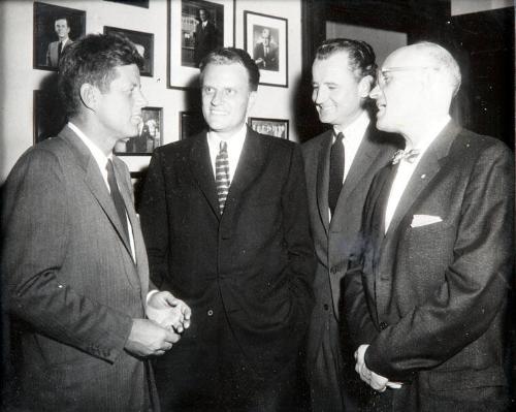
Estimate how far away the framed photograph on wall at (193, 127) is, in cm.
311.1
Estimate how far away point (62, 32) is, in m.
2.50
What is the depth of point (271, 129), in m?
3.54
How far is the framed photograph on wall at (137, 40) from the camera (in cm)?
289.1
